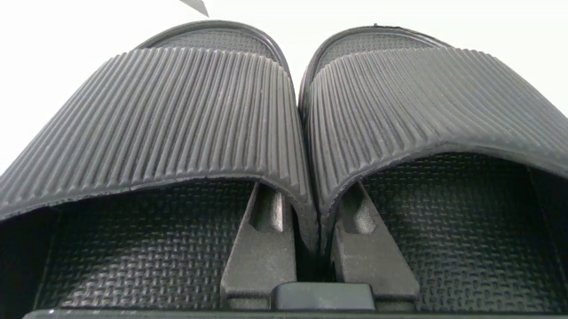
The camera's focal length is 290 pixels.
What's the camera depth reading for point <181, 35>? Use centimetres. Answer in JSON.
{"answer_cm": 16.9}

